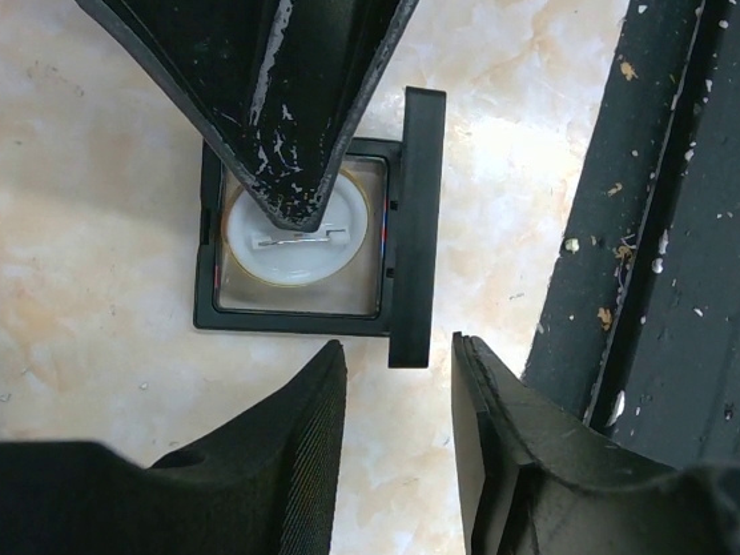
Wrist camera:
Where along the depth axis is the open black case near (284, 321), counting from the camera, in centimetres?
~20.4 cm
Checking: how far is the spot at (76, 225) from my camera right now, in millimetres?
~204 mm
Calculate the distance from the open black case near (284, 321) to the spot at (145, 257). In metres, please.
~0.053 m
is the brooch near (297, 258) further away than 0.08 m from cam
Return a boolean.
true
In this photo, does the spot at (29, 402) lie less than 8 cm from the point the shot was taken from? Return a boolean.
false
